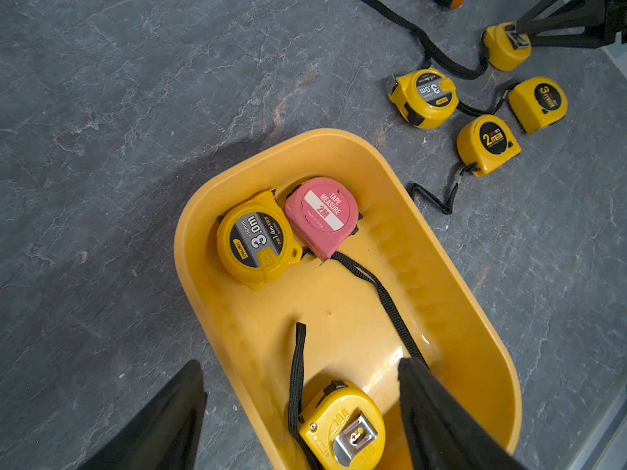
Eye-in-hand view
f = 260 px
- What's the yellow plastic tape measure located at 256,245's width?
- 6 centimeters.
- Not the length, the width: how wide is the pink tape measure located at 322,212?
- 6 centimeters.
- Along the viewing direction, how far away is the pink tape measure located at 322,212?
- 22 centimeters.
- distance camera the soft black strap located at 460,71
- 32 centimeters.
